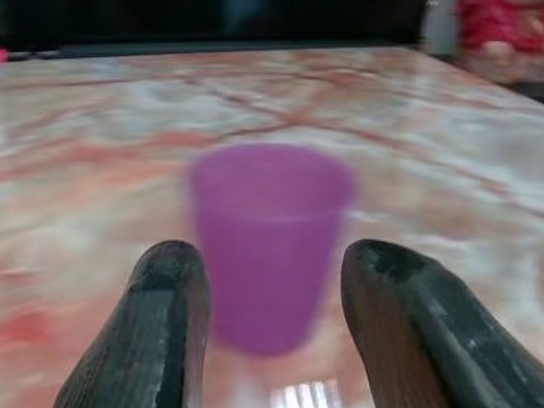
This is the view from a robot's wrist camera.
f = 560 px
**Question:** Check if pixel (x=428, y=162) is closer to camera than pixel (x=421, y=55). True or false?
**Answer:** true

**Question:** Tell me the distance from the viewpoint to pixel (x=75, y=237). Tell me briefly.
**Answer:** The z-distance from the camera to pixel (x=75, y=237) is 13.5 inches.

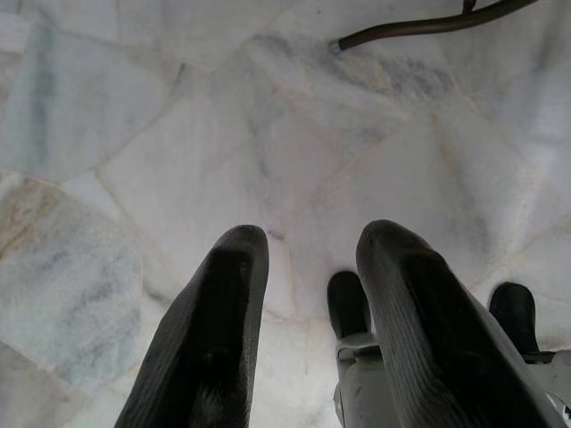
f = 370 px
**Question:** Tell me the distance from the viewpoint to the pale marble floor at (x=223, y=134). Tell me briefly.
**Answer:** The z-distance from the camera to the pale marble floor at (x=223, y=134) is 27.9 inches.

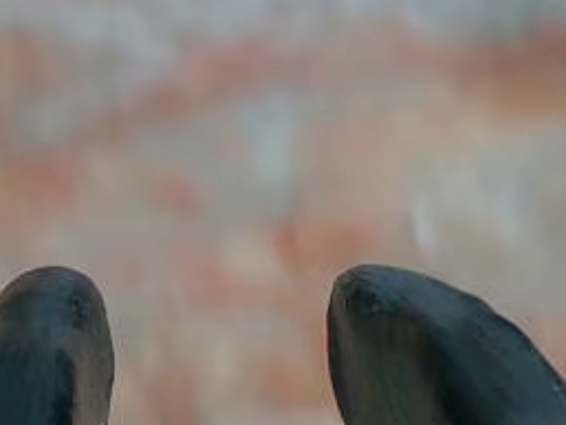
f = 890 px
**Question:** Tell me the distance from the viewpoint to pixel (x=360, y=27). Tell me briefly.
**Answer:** The z-distance from the camera to pixel (x=360, y=27) is 18.3 inches.

